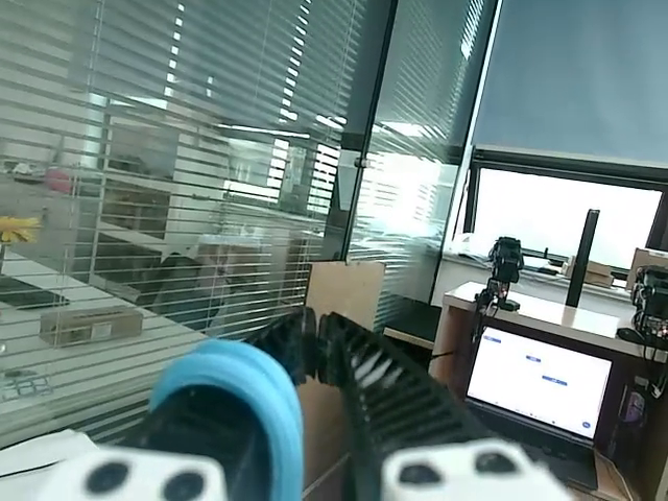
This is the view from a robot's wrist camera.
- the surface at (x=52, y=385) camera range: 26.9 inches
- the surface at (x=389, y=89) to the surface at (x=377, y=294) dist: 23.7 inches
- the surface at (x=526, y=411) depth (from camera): 46.5 inches
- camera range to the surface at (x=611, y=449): 43.4 inches
